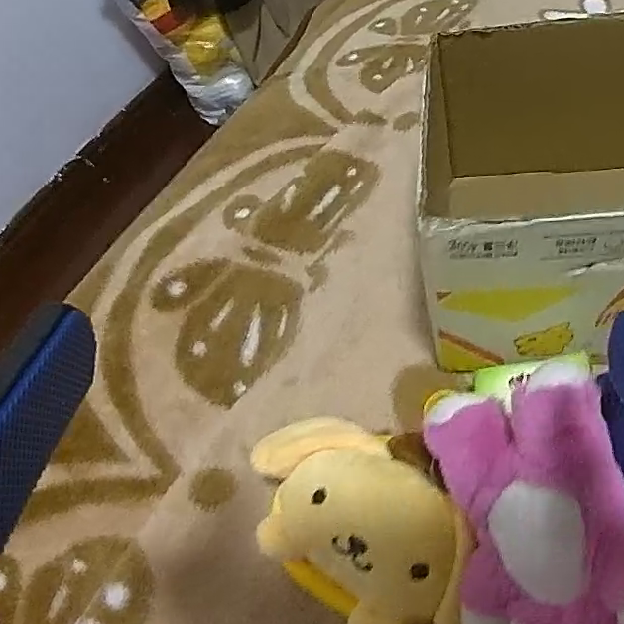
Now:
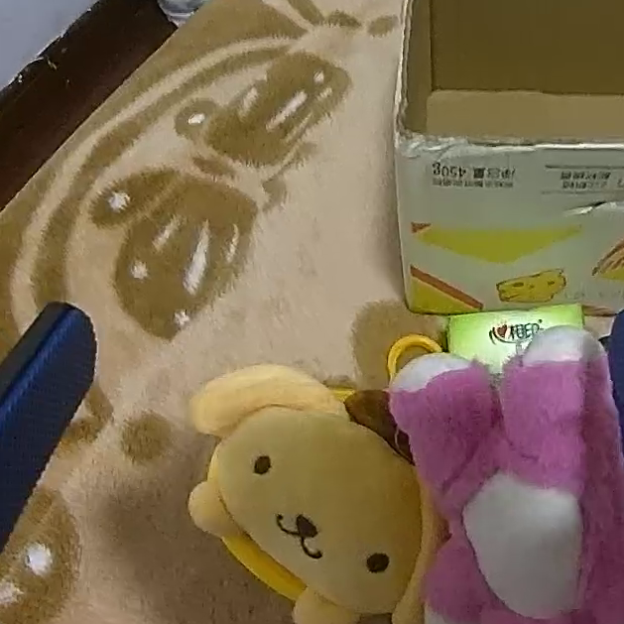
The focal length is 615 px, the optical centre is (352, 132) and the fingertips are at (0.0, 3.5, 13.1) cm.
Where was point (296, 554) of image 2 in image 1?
[349, 570]
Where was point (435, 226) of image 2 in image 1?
[455, 293]
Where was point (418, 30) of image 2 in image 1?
[434, 129]
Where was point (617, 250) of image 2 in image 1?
[614, 303]
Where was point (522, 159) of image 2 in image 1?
[522, 232]
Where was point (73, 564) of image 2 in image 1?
[148, 598]
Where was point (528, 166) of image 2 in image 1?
[527, 238]
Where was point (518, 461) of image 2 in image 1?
[530, 470]
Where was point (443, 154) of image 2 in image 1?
[458, 233]
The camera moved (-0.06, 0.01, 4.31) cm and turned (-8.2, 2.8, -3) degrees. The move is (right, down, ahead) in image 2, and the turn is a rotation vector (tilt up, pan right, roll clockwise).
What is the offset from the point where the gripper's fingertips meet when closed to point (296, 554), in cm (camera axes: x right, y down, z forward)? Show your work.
Same point in image 1: (349, 570)
Lens distortion: too large to triangulate
Depth by eye ≈ 15.1 cm
Right of the camera ≈ -1.7 cm
Down from the camera ≈ 12.6 cm
From the fingertips = (right, down, depth) − fingertips = (-1.7, 12.6, 15.1) − (0.0, 3.5, 13.1) = (-1.7, 9.1, 2.0) cm
Between the fingers? no
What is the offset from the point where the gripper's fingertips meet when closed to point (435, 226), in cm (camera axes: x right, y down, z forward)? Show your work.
Same point in image 1: (455, 293)
Lens distortion: too large to triangulate
Depth by eye ≈ 20.4 cm
Right of the camera = (x − centre x) × depth ÷ focal length = (435 − 352) × 20.4 ÷ 615 = 2.8 cm
Down from the camera = (y − centre y) × depth ÷ focal length = (226 − 132) × 20.4 ÷ 615 = 3.1 cm
From the fingertips = (right, down, depth) − fingertips = (2.8, 3.1, 20.4) − (0.0, 3.5, 13.1) = (2.8, -0.4, 7.3) cm
Between the fingers? no
